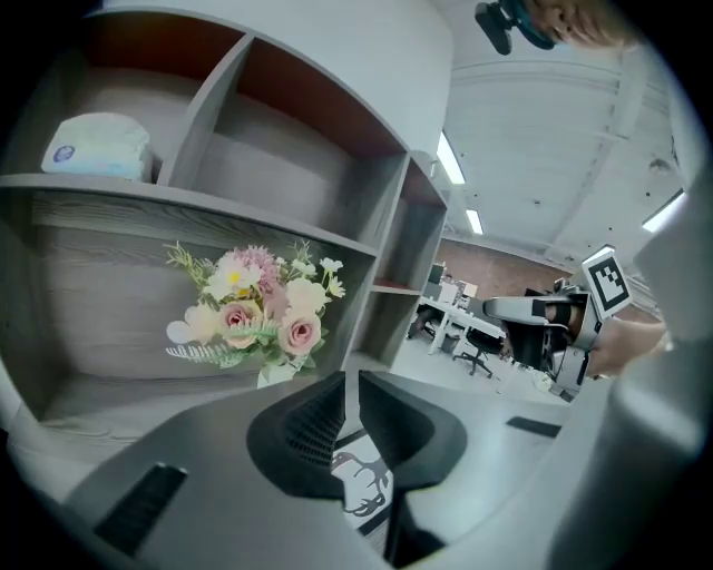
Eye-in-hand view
What distance separates the spot at [211, 356] from the camera, in meters? Round it. Answer in a sentence.
Answer: From the look of it, the spot at [211, 356] is 0.13 metres from the camera.
the spot at [280, 333] vs the spot at [414, 374], which is further away
Answer in a sentence.
Answer: As for the spot at [280, 333] and the spot at [414, 374], the farther away is the spot at [414, 374].
Tell me whether the spot at [198, 308] is closer to the camera than the spot at [364, 286]. (yes/no)
Answer: yes
In this image, is the spot at [260, 199] over 0.4 metres away from the camera? (yes/no)
Answer: no
